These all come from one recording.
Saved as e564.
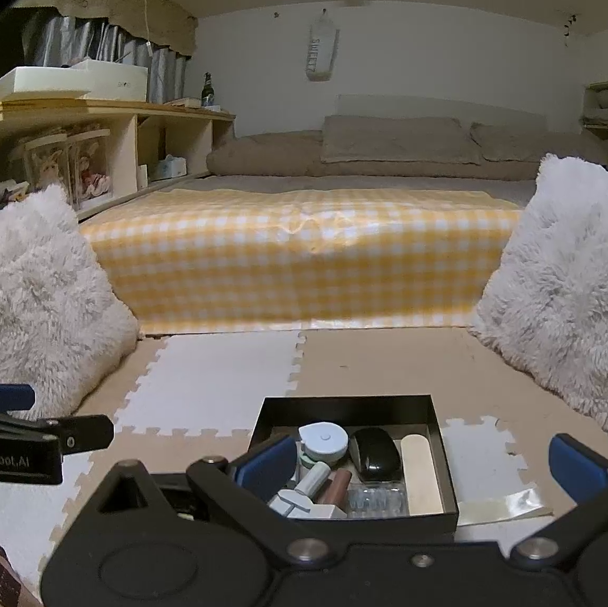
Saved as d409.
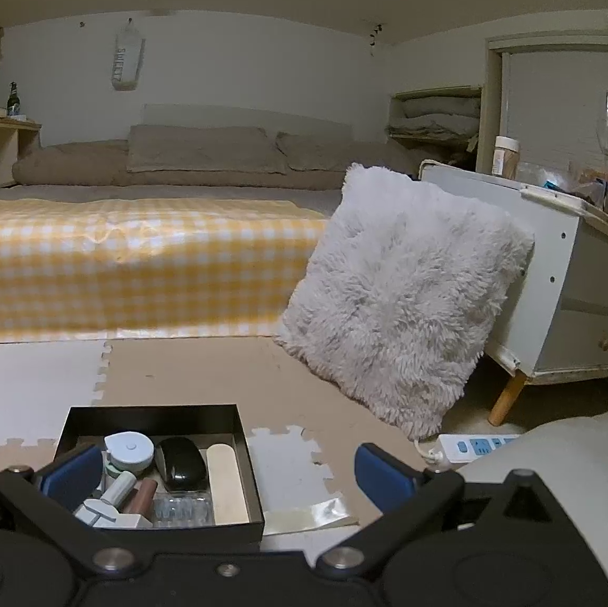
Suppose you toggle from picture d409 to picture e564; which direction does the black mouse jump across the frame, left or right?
right

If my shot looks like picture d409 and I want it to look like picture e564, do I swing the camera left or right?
left

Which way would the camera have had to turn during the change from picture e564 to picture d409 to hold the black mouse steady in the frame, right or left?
left

